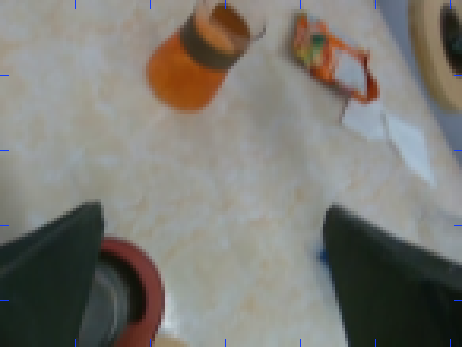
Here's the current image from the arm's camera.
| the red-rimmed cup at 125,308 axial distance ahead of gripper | 2 centimeters |
